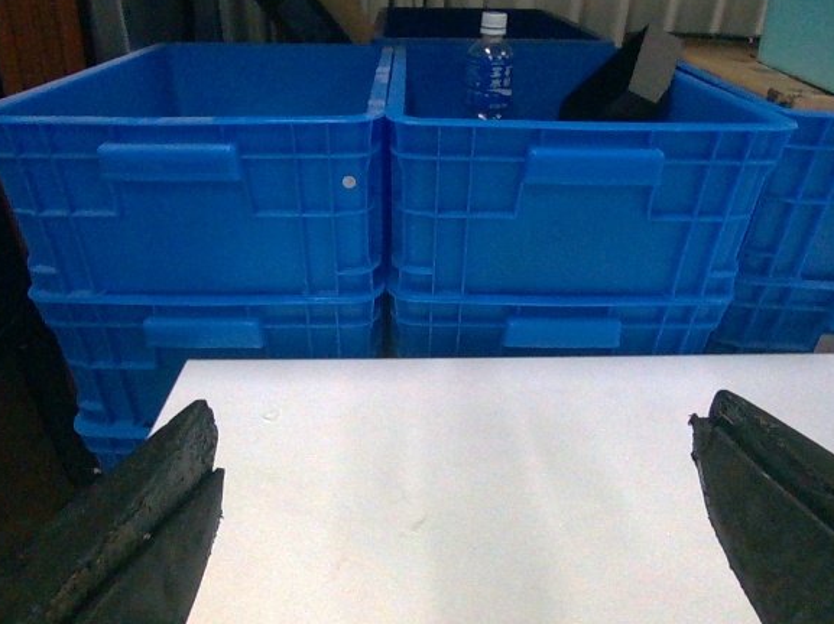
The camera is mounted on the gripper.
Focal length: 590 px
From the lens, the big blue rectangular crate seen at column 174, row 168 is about 43.4 cm away.
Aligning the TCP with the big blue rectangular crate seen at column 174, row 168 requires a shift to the left.
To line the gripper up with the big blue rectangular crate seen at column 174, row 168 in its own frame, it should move 18.4 cm left and 7.2 cm down.
